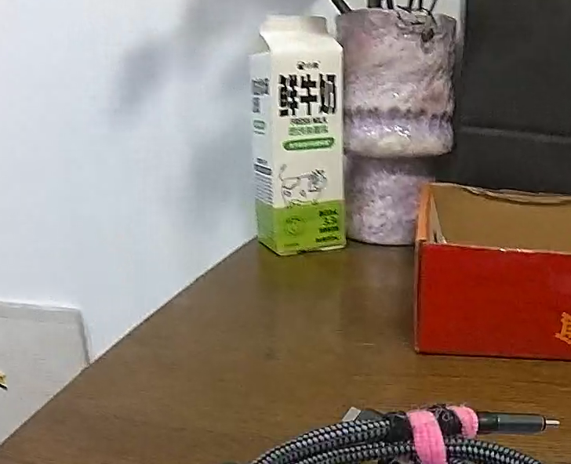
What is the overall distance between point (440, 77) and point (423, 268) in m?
0.288

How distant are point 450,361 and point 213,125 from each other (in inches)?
19.96

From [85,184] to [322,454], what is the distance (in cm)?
75.7

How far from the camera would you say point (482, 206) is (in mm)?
529

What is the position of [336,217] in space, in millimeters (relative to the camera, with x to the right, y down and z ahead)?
(50, -14, 580)

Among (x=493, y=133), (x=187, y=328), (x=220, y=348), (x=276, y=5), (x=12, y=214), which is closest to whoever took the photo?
(x=220, y=348)

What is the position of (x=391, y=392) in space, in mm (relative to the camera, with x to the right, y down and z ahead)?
(57, 87, 306)

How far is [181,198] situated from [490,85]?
43.2 cm

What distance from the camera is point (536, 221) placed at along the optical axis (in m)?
0.519

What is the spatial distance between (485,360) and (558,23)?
14.01 inches

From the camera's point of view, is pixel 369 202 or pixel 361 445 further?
pixel 369 202

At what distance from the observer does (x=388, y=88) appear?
21.44 inches

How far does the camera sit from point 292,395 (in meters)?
0.309

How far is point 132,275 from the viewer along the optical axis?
84.4cm

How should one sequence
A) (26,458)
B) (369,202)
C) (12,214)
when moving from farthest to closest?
1. (12,214)
2. (369,202)
3. (26,458)

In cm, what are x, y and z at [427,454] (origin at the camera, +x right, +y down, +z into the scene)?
(4.0, 6.5, 15.9)

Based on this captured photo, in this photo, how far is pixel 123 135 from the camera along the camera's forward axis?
2.610 ft

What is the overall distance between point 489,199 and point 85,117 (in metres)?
0.575

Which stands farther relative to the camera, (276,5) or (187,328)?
(276,5)

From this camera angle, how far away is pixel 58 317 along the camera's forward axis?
90.0 centimetres

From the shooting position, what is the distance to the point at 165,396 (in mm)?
316

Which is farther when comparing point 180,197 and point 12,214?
point 12,214

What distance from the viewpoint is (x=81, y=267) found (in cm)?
87.2
